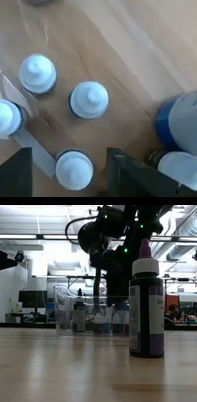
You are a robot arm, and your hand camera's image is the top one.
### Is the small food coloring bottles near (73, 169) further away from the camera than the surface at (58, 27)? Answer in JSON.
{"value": false}

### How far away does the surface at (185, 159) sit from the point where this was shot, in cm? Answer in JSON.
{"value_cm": 14.3}

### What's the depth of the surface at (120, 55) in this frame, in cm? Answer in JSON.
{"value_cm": 18.7}

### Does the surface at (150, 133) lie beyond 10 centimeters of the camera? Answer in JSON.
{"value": true}

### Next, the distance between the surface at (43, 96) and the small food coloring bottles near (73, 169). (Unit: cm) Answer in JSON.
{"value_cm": 5.7}

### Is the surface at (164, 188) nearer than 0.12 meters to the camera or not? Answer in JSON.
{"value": true}

